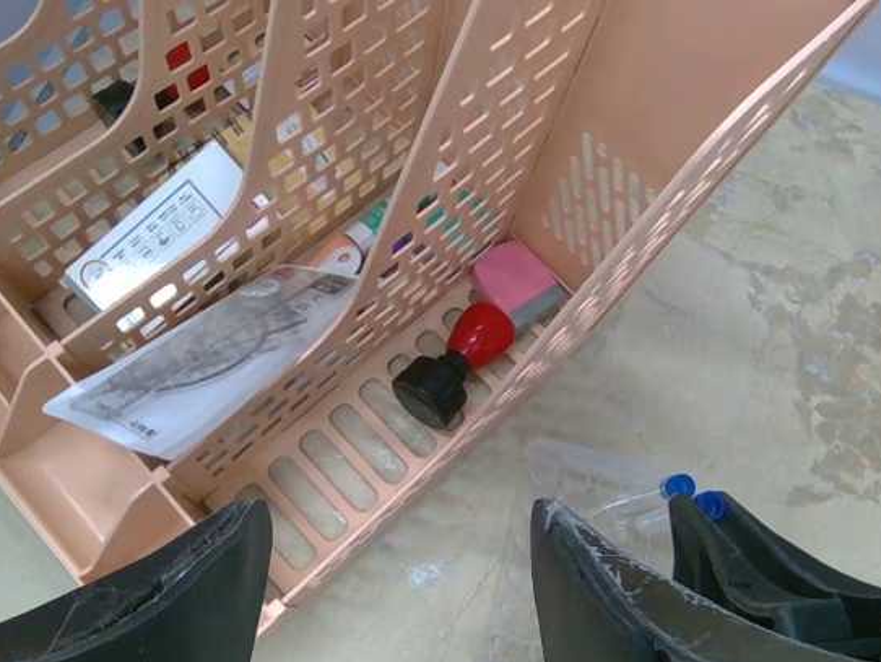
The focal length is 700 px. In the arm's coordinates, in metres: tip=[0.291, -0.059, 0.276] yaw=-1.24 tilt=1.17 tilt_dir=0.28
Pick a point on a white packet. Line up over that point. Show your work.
White packet: at (168, 394)
Where the gripper would land: (366, 593)
Error right in the picture ≈ -0.094 m
Error up in the picture ≈ 0.078 m
Picture right, in the arm's axes = (cos(yaw), sin(yaw)) = (cos(-1.24), sin(-1.24)) = (0.325, -0.946)
Picture up, in the arm's axes = (-sin(yaw), cos(yaw)) = (0.946, 0.325)
Move = error right × picture right + error up × picture up = -0.094 × (0.325, -0.946) + 0.078 × (0.946, 0.325) = (0.043, 0.114) m
New position = tip + move = (0.291, -0.059) + (0.043, 0.114) = (0.334, 0.055) m
Length of the move = √(0.043² + 0.114²) = 0.122 m
Lined up already (within 0.02 m)? 0.122 ≥ 0.02, so no
